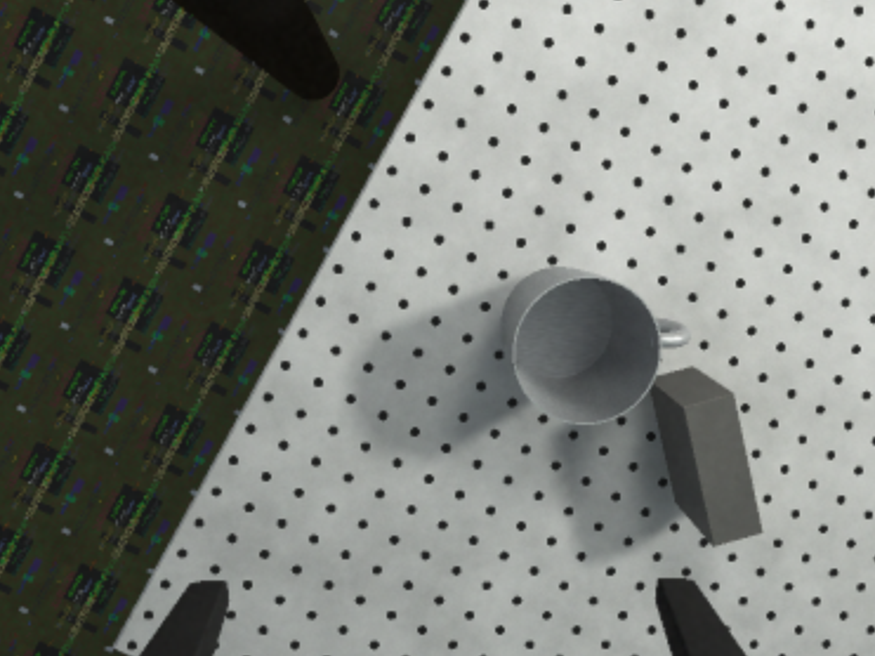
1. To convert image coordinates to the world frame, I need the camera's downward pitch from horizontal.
78 deg
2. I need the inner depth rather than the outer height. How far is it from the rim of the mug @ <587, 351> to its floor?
88 mm
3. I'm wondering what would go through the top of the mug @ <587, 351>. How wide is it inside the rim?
89 mm
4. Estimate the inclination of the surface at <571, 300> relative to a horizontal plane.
0 deg
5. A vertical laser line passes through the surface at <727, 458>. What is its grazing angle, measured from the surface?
90 deg
